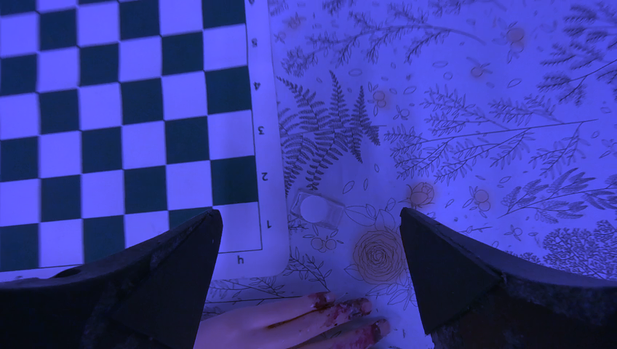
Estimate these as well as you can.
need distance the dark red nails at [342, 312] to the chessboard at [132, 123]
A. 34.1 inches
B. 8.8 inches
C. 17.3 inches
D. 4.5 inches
B.
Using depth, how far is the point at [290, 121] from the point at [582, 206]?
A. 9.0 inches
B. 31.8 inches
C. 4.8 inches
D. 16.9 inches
A.
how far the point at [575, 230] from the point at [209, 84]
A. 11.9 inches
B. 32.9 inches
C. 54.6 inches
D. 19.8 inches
A.
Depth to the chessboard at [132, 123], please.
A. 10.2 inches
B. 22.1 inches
A.
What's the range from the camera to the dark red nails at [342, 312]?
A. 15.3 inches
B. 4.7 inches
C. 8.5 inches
C.
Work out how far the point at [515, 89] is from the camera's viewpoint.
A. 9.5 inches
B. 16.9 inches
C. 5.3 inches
A.
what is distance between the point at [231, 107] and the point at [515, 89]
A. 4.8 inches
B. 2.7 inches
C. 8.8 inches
C.
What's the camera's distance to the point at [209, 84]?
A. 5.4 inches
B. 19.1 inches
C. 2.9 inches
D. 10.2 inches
D.
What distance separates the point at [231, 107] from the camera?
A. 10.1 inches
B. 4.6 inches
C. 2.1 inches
A.
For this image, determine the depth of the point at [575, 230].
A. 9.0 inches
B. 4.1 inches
A.
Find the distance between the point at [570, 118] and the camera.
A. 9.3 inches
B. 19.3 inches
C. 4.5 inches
A.
